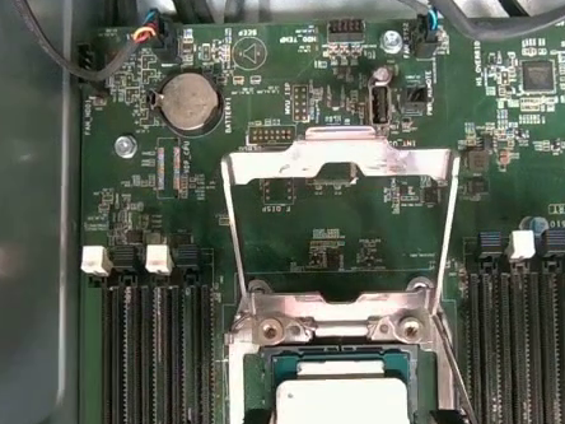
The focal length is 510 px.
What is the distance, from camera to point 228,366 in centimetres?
17.2

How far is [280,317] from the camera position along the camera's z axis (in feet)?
0.549

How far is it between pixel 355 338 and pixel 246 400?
4.3 centimetres

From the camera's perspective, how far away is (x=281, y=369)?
0.165 metres

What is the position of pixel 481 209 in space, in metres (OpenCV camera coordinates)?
(0.069, -0.001, 0.170)

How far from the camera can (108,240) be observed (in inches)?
7.13

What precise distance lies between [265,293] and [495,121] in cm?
10.0

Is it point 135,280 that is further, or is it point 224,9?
point 224,9

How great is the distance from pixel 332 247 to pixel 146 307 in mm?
66

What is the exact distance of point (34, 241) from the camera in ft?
0.529

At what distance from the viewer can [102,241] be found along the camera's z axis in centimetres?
18.1

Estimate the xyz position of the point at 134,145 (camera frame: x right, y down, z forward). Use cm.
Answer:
(-5.2, -2.3, 18.3)

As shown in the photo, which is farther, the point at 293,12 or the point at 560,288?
the point at 293,12

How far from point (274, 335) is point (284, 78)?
8.9 cm

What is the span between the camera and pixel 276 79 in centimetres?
18.2

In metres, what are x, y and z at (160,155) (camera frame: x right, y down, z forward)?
(-0.042, -0.020, 0.183)

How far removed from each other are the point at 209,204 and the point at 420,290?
0.078 metres

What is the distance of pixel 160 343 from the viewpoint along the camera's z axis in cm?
17.3

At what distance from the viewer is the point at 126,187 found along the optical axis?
183 mm

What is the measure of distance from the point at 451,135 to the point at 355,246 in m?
0.051
